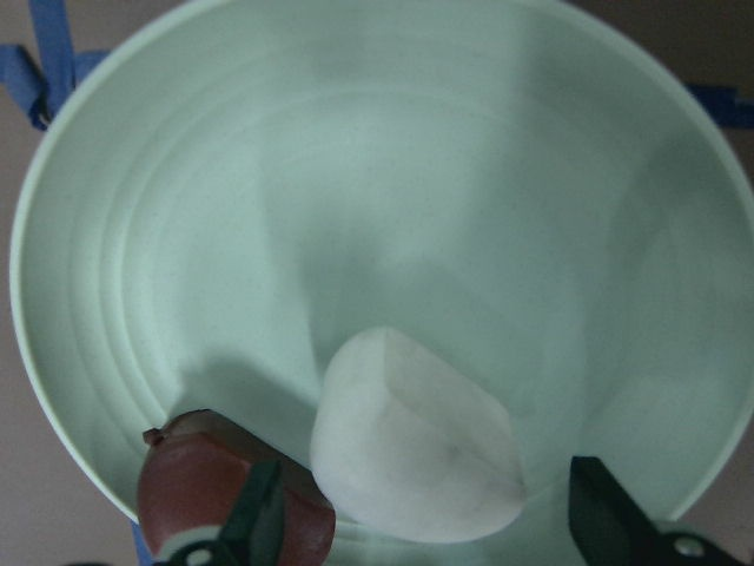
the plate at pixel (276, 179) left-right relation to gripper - Left
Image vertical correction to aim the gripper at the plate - Up
